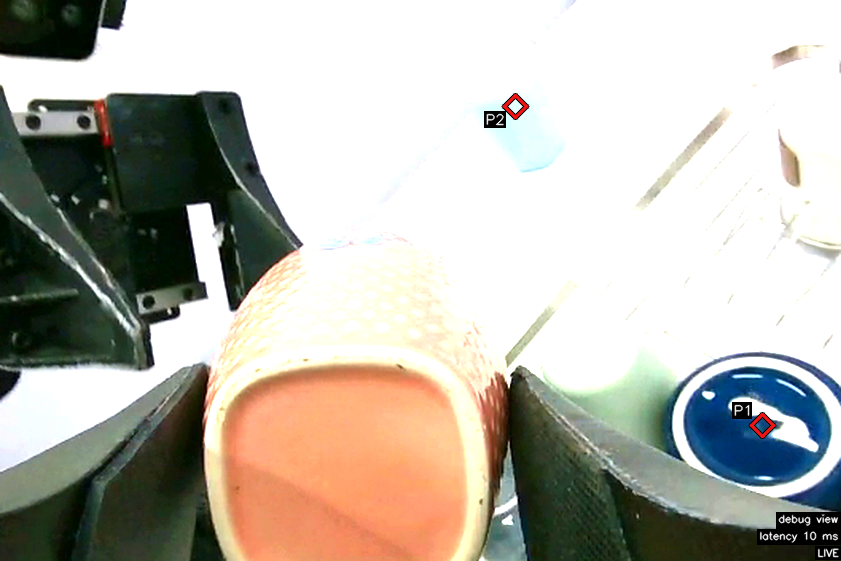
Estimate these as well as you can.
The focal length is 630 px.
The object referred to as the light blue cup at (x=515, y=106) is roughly 129mm long.
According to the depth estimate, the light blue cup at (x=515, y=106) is 563mm from the camera.
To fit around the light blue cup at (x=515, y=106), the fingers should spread 77mm.
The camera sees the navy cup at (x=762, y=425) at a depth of 289mm.
